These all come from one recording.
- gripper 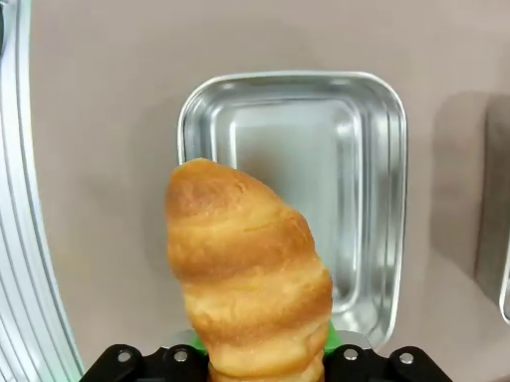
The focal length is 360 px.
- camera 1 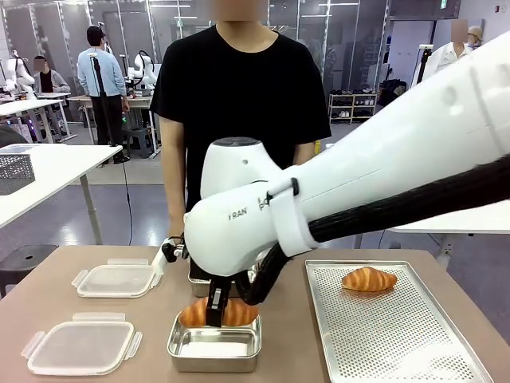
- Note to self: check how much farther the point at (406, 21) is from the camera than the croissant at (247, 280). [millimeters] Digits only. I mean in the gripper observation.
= 138
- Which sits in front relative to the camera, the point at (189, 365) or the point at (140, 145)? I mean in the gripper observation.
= point at (189, 365)
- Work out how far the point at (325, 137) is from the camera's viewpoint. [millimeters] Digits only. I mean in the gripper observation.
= 245
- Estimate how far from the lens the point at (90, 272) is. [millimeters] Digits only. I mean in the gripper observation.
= 264
